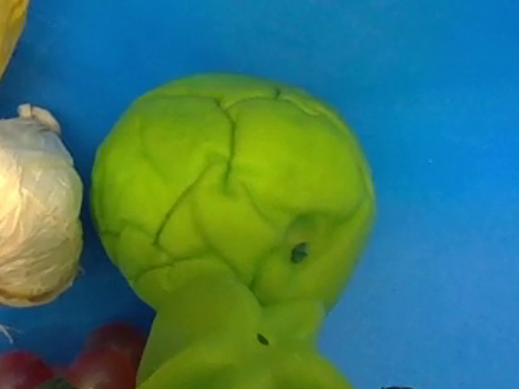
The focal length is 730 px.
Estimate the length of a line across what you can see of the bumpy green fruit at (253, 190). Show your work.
Real span ≈ 6.6 cm
Endpoints: (91, 189), (373, 192)
Span in pixels = √((373 − 91)² + (192 − 189)²) = 282 px
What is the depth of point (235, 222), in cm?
15.2
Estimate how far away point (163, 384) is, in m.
0.129
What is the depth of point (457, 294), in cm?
15.6
